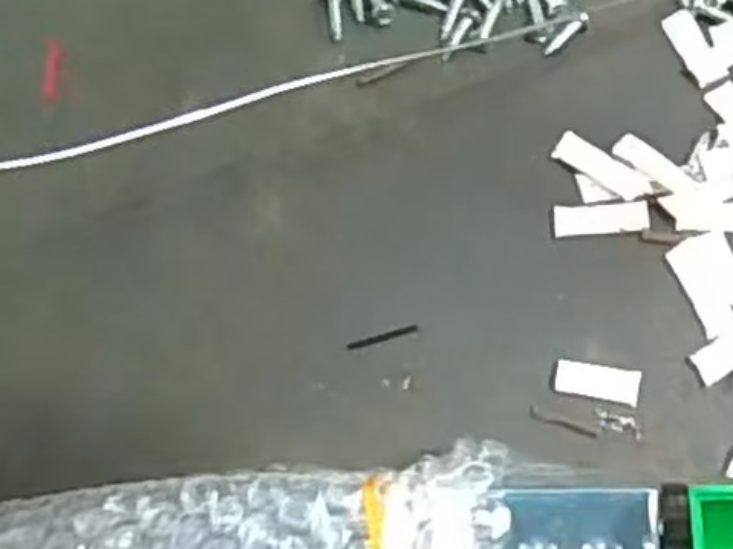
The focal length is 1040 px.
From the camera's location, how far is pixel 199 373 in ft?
0.795

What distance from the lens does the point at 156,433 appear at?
24.1cm

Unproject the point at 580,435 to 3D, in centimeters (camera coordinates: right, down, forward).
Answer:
(4.4, 3.3, 21.5)

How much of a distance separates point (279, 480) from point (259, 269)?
0.057 metres

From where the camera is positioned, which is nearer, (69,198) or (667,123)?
(667,123)

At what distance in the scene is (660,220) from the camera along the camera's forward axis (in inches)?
8.91

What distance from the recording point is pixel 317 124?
0.822 ft

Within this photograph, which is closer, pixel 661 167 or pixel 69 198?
pixel 661 167

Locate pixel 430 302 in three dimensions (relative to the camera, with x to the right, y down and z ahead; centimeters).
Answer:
(1.5, 0.6, 23.3)

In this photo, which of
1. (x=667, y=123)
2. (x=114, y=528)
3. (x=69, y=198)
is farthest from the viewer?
(x=69, y=198)

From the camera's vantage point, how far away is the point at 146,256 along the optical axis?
25.2cm

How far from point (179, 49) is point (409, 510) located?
0.432ft

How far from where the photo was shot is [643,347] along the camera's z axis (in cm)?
21.9

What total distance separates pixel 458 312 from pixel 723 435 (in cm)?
6.2

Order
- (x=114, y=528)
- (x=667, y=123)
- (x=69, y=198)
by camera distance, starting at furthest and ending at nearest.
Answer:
1. (x=69, y=198)
2. (x=667, y=123)
3. (x=114, y=528)

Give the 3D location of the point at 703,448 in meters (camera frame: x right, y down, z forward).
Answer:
(0.070, 0.037, 0.212)

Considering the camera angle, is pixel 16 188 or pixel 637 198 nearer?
pixel 637 198

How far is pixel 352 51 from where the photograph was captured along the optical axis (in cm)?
25.7

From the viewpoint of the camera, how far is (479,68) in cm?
25.0

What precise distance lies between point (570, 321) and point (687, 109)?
0.193ft

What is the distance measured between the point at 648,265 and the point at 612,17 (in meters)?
0.066

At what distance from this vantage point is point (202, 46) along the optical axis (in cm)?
26.5
